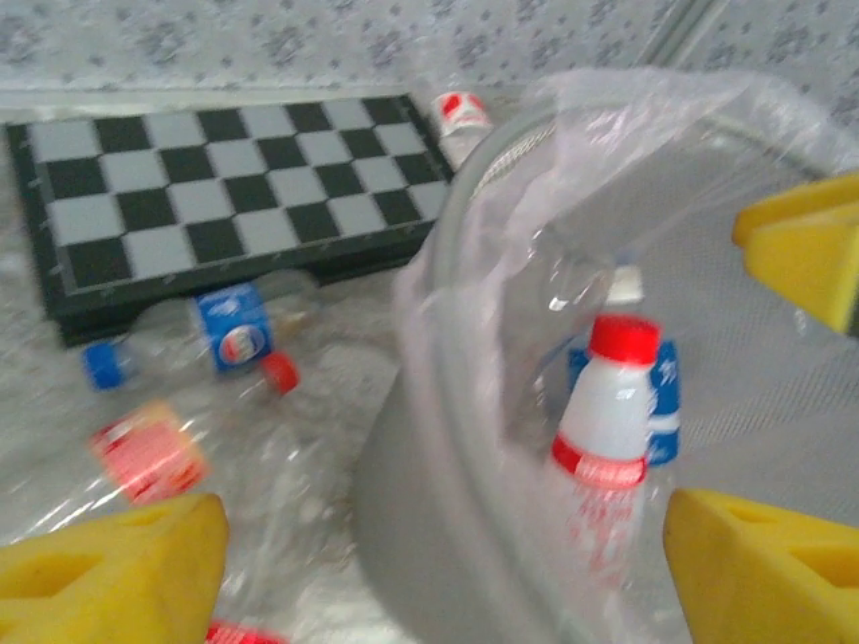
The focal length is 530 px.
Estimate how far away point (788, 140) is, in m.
0.243
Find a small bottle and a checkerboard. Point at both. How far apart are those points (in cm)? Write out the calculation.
Small bottle: pixel (462, 114), depth ≈ 53.3 cm
Checkerboard: pixel (215, 188), depth ≈ 42.6 cm
Difference in the image plane ≈ 23.0 cm
Depth difference = 53.3 - 42.6 = 10.7 cm
Total distance = sqrt(difference in the image plane^2 + depth difference^2) = sqrt(23.0^2 + 10.7^2) = 25.4 cm
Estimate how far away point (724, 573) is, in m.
0.074
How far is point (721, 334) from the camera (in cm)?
30.2
